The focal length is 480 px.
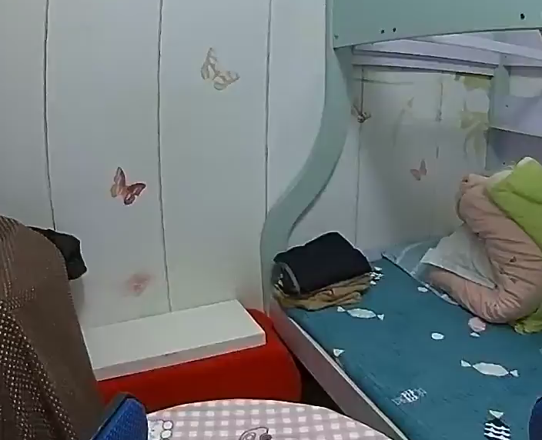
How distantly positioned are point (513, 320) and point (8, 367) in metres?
1.476

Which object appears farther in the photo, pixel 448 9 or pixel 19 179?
pixel 19 179

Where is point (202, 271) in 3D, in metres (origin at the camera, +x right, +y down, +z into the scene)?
(-0.262, 0.193, 1.786)

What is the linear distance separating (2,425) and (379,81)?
1.743 m

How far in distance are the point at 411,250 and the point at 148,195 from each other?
110.1 cm

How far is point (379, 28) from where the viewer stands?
55.41 inches

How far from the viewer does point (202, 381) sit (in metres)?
1.471

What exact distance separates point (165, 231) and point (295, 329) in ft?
1.908

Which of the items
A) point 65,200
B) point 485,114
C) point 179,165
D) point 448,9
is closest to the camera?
point 448,9

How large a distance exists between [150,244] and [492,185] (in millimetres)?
1234

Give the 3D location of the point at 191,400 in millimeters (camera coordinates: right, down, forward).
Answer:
(-273, 581, 1467)

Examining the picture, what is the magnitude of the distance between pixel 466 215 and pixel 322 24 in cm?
90.5

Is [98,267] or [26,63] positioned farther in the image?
[98,267]

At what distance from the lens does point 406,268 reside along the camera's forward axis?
6.364ft

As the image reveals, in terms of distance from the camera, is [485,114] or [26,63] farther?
[485,114]

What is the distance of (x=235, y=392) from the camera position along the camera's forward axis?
59.86 inches

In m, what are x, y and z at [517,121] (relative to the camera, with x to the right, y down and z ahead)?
(1.120, -0.482, 1.958)

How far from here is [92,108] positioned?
1505mm

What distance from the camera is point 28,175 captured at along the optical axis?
147.4 cm

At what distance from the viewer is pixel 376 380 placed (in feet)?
4.022

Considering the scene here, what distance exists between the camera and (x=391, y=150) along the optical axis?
194.1cm

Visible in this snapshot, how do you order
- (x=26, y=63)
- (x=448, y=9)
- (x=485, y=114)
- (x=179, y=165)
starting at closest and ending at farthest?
(x=448, y=9) < (x=26, y=63) < (x=179, y=165) < (x=485, y=114)

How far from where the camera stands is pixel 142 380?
4.609 feet
